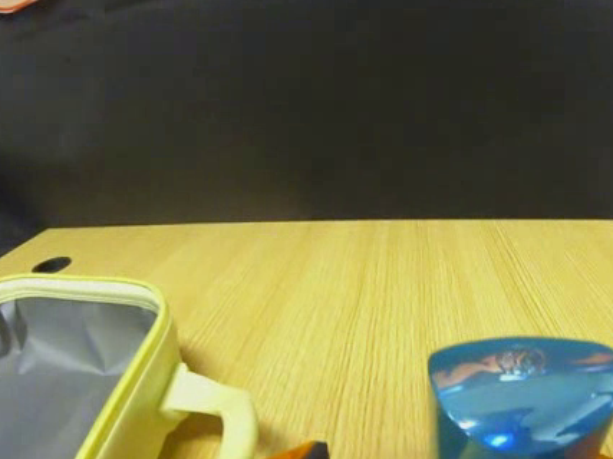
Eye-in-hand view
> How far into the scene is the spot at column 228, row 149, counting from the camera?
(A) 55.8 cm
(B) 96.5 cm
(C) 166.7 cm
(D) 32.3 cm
A
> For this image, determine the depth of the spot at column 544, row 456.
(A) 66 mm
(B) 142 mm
A
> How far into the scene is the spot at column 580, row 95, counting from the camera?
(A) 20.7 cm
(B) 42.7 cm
B
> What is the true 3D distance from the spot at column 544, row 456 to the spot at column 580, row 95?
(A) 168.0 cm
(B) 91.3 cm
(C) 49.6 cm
C
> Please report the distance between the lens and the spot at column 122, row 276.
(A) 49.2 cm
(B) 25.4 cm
A
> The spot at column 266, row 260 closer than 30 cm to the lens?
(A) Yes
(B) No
B
